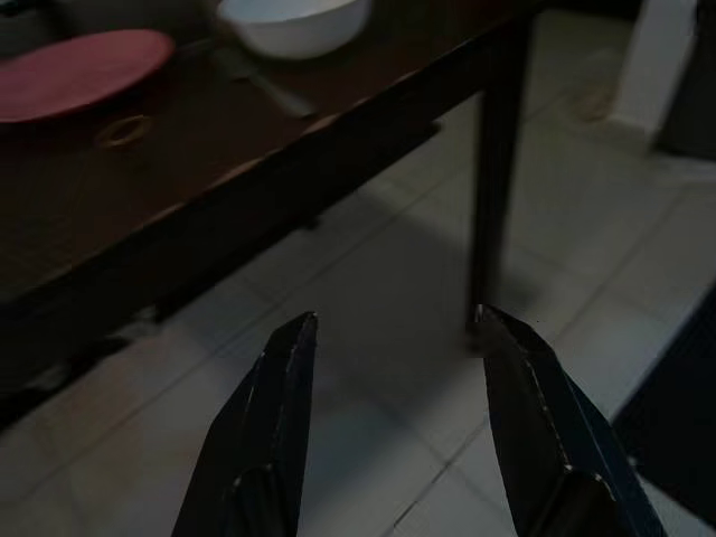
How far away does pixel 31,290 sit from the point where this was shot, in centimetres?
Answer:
Approximately 27.5 cm
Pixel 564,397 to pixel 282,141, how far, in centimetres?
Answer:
Approximately 30.5 cm
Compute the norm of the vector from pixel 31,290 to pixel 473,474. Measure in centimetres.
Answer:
Approximately 74.7 cm
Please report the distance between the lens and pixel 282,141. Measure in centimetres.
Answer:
Approximately 34.2 cm
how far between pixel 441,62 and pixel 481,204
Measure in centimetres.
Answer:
Approximately 34.1 cm
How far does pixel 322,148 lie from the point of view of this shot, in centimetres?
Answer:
Approximately 36.6 cm
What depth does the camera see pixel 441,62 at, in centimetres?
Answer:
Approximately 39.8 cm
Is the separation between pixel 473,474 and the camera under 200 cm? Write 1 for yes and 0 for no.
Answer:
1
